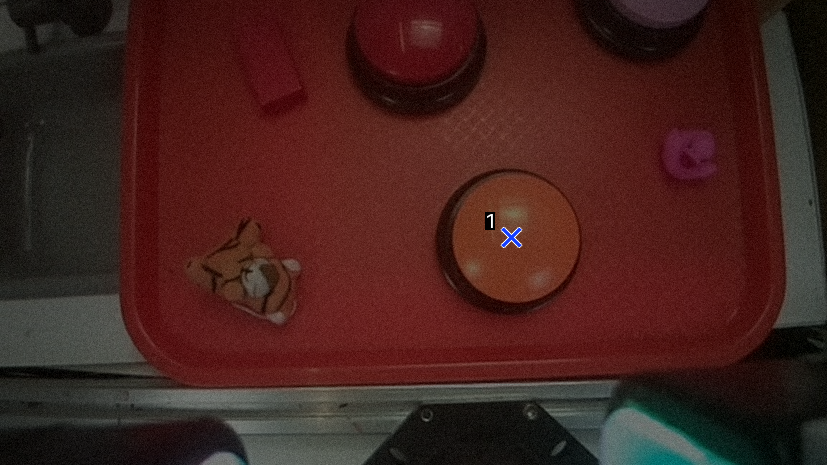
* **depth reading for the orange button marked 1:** 0.25 m
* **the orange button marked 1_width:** 0.08 m
